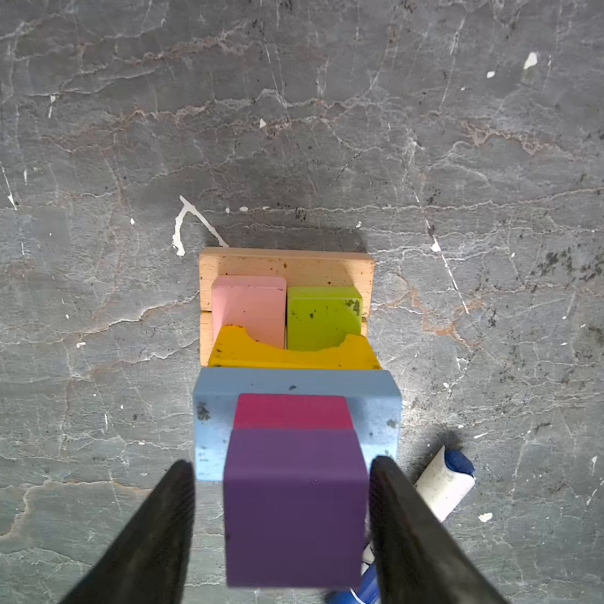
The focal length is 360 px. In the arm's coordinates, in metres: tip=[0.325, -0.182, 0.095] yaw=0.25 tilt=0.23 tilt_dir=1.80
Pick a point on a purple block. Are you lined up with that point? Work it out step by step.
Purple block: pixel (293, 503)
Spot straight below the gripper: (278, 486)
Offset right in the image: about 0.003 m
Offset up in the image: about 0.013 m, ignoring height (the point only appears below the landing spot because of the viewpoint)
Image right, in the arm's axes = (cos(yaw), sin(yaw)) = (cos(0.25), sin(0.25)) = (0.969, 0.247)
Image up, in the arm's axes = (-sin(yaw), cos(yaw)) = (-0.247, 0.969)
Move = offset right * image right + offset up * image up = 0.003 * (0.969, 0.247) + 0.013 * (-0.247, 0.969) = (0.000, 0.013) m
New position = tip + move = (0.325, -0.182) + (0.000, 0.013) = (0.325, -0.169) m
Length of the move = sqrt(0.000^2 + 0.013^2) = 0.013 m
Lined up (within 0.02 m)? 0.013 < 0.02, so yes
